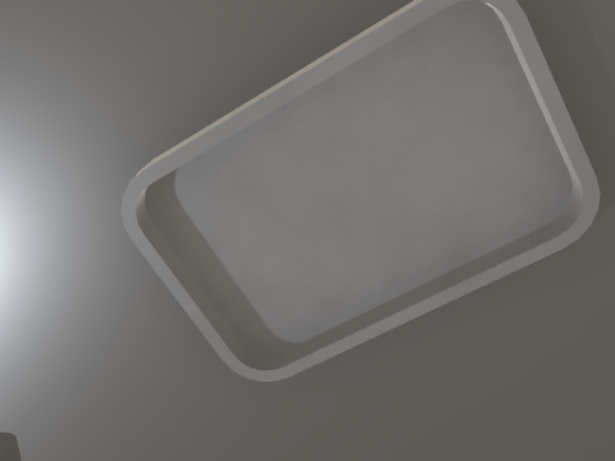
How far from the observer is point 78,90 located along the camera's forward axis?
315 mm

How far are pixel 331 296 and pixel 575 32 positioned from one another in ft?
0.564

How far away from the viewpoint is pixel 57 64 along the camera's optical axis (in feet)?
1.019

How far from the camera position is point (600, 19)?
0.292m

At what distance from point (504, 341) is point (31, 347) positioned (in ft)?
0.884

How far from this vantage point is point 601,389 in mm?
366

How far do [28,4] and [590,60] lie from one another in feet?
0.842

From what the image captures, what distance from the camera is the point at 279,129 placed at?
1.032 ft

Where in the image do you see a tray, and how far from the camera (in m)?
[368, 186], 0.323 m

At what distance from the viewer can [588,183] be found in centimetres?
30.1

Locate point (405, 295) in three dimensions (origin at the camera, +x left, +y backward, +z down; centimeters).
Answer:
(-5.2, -34.3, 3.4)

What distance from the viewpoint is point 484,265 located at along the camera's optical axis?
325 mm

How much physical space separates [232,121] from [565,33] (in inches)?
6.07

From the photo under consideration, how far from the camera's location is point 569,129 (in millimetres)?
292

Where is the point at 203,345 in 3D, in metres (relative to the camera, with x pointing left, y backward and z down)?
(0.059, -0.367, 0.065)
